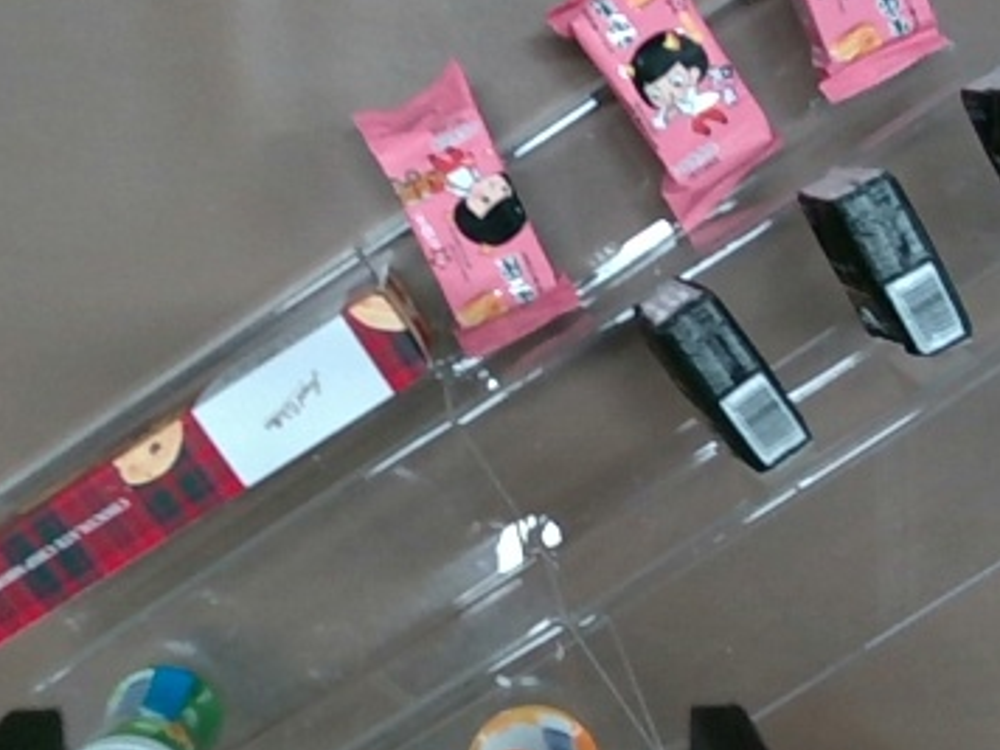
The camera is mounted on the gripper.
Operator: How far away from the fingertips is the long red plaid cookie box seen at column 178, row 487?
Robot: Roughly 311 millimeters
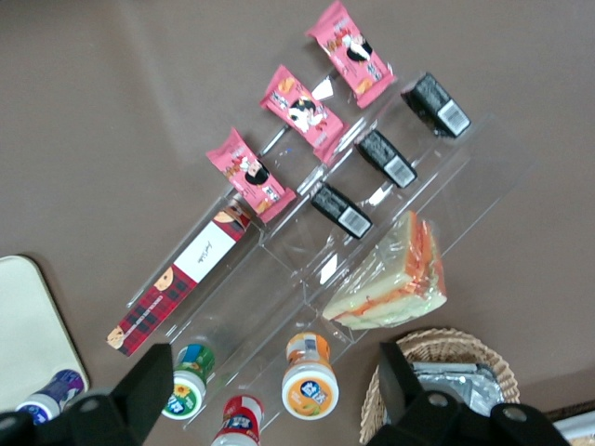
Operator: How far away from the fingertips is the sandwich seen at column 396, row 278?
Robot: Roughly 173 millimeters
